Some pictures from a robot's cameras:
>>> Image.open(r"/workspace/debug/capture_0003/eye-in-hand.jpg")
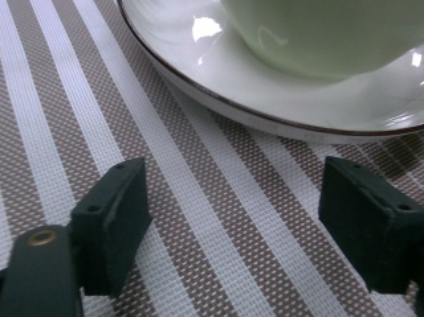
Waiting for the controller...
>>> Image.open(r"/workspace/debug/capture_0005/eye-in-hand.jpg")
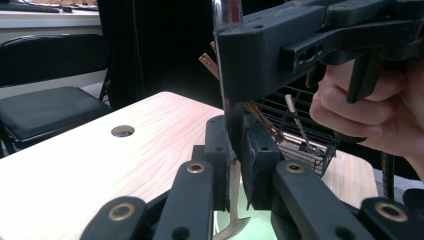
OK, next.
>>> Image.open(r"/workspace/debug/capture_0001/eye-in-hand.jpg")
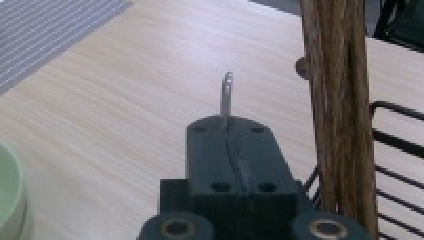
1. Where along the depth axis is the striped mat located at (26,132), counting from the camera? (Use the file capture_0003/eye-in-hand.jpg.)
Seen from the camera, the striped mat located at (26,132) lies at a depth of 12.0 cm.
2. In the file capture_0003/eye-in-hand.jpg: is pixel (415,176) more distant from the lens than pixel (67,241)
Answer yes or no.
Yes.
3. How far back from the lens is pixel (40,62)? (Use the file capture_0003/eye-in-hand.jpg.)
Relative to the camera, pixel (40,62) sits at a depth of 14.2 cm.
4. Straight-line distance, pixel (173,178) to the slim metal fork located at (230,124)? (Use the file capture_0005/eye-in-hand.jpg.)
A straight line from pixel (173,178) to the slim metal fork located at (230,124) would be 31.3 cm long.
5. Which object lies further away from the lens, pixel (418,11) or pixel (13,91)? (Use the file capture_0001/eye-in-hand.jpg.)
Checking pixel (418,11) against pixel (13,91), the farther from the camera turns out to be pixel (418,11).
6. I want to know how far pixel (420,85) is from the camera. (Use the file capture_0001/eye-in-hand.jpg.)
Along the camera's viewing axis, pixel (420,85) is 45.8 cm out.
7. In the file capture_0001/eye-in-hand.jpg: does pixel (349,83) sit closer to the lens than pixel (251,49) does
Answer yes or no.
Yes.
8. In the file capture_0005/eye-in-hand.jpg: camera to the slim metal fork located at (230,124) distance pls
The slim metal fork located at (230,124) lies at roughly 9.3 cm from the camera.
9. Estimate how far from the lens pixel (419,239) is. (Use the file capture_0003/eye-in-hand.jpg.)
Measured from the camera, pixel (419,239) is 6.6 cm away.
